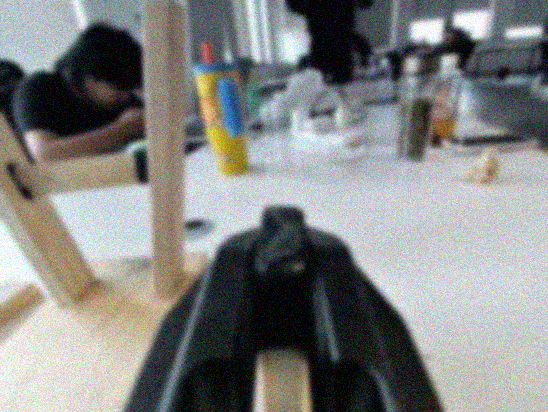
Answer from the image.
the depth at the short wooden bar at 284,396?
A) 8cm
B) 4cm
A)
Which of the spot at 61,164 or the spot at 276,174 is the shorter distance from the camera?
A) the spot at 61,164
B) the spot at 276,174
A)
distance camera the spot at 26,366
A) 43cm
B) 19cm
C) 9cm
B)
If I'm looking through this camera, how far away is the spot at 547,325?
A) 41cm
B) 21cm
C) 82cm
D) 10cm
B)
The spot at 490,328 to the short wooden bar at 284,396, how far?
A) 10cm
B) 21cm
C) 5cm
B)
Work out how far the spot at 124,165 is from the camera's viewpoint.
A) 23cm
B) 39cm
A)
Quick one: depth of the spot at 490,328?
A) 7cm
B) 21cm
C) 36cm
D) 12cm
B)
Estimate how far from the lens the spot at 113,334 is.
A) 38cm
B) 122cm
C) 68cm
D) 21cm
D)
